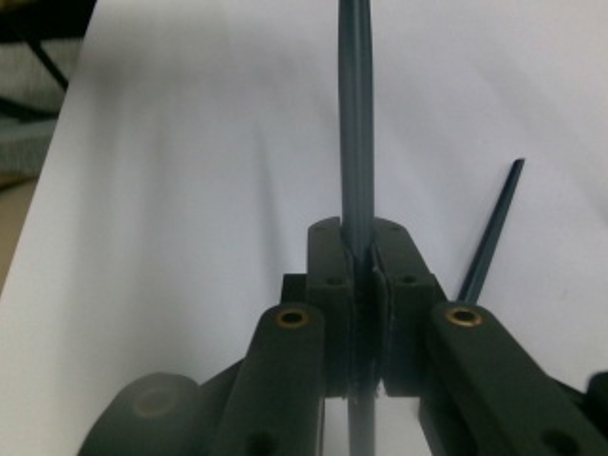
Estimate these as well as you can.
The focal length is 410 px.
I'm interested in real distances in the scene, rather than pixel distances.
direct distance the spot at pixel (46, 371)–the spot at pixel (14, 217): 21.1 centimeters
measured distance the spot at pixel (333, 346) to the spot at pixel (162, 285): 13.1 centimeters
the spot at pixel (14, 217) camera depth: 32.7 centimeters
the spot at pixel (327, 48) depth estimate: 29.4 centimeters
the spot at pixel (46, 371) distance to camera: 16.8 centimeters
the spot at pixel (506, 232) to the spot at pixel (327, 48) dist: 18.3 centimeters
